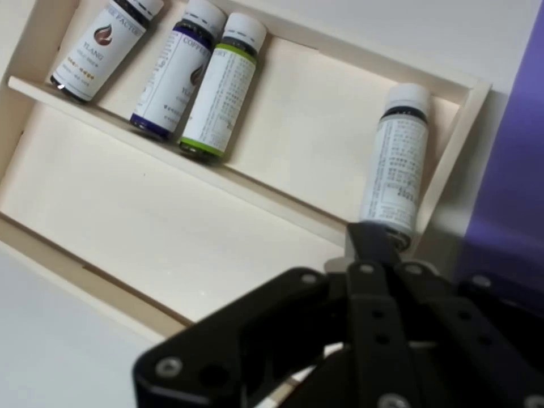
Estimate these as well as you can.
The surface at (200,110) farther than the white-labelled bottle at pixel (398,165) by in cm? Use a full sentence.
In this image, the surface at (200,110) is behind the white-labelled bottle at pixel (398,165) by roughly 4.0 centimetres.
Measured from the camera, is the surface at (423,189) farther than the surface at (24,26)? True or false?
false
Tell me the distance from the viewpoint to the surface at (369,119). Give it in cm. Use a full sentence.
By my estimate, the surface at (369,119) is 21.7 centimetres from the camera.
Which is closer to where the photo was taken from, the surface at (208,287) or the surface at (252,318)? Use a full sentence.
Between the surface at (252,318) and the surface at (208,287), the nearer to the camera turns out to be the surface at (252,318).
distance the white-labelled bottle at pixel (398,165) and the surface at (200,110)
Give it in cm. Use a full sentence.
The white-labelled bottle at pixel (398,165) and the surface at (200,110) are 10.5 centimetres apart.
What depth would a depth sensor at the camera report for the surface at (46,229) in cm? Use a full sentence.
The surface at (46,229) appears at a camera distance of 26.5 centimetres.
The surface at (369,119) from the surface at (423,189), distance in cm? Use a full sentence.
distance from the surface at (369,119) to the surface at (423,189) is roughly 4.8 centimetres
